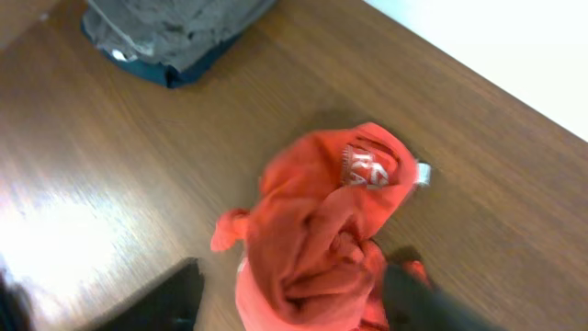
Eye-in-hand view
<question>Am I, at my fingertips, closer than 71 centimetres to the red fabric at (337, 180)?</question>
<answer>yes</answer>
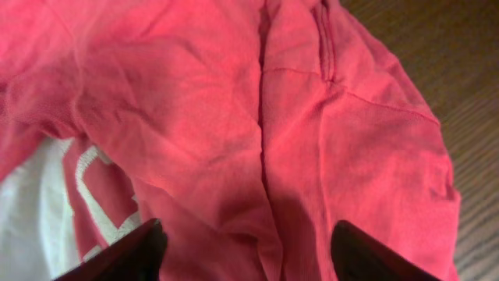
<question>Am I, at my fingertips, closer than 3.4 centimetres to the red fabric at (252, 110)?</question>
<answer>no</answer>
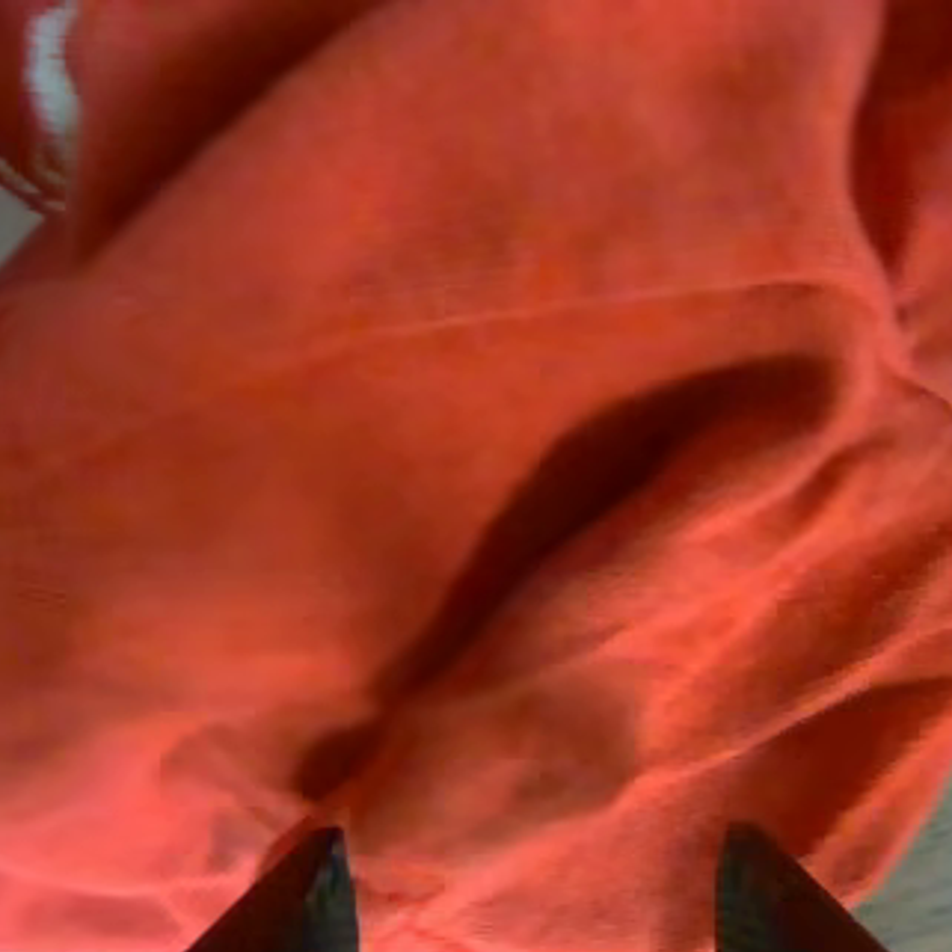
<question>Am I, at my fingertips, closer than 12 centimetres to the red fabric at (594, 369)?</question>
<answer>yes</answer>
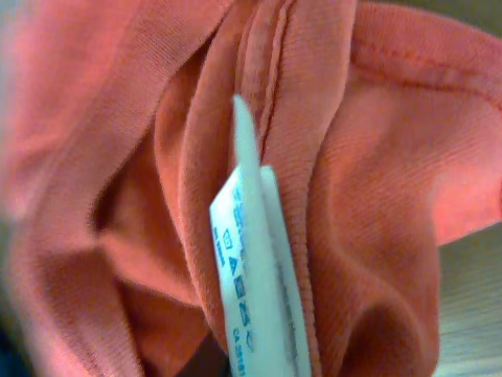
<question>Am I, at my fingertips, closer than 10 centimetres to the red fabric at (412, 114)?</question>
<answer>yes</answer>
